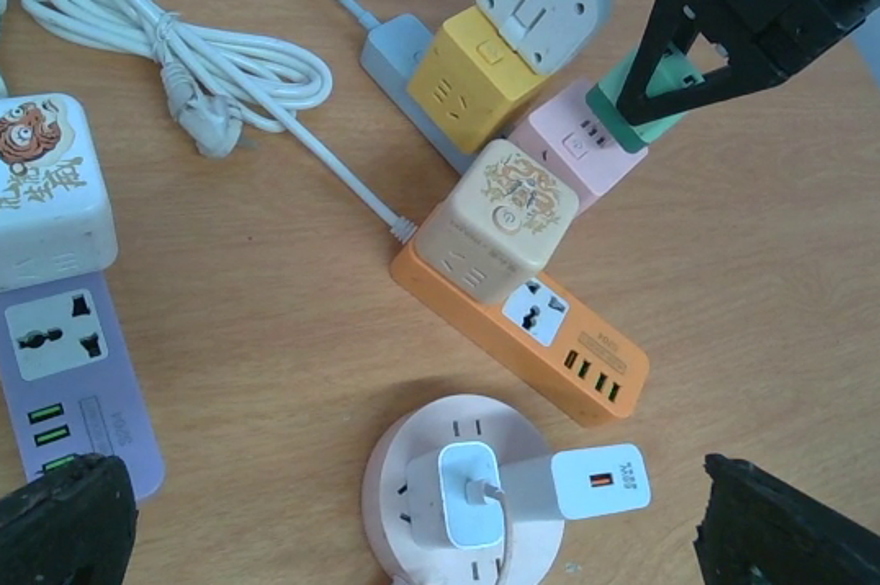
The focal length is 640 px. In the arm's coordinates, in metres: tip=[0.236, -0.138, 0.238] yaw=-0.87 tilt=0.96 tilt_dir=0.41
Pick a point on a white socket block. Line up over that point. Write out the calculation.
White socket block: pixel (12, 172)
Where the gripper would land: (225, 545)
Error right in the picture ≈ -0.103 m
Error up in the picture ≈ 0.118 m
Picture right, in the arm's axes = (cos(yaw), sin(yaw)) = (cos(-0.87), sin(-0.87)) = (0.645, -0.764)
Picture up, in the arm's axes = (-sin(yaw), cos(yaw)) = (0.764, 0.645)
Move = error right * picture right + error up * picture up = -0.103 * (0.645, -0.764) + 0.118 * (0.764, 0.645) = (0.024, 0.155) m
Target = tip + move = (0.236, -0.138) + (0.024, 0.155) = (0.260, 0.017) m
Distance to move = sqrt(0.024^2 + 0.155^2) = 0.157 m
Already lined up (within 0.02 m)? 0.157 >= 0.02, so no
